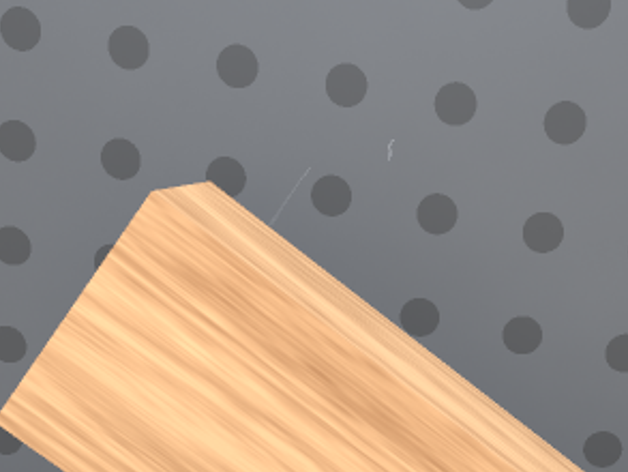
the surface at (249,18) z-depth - 17.1 centimetres.
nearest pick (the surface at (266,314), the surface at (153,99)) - The surface at (266,314).
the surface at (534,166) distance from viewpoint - 16.3 centimetres.
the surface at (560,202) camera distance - 16.3 centimetres.
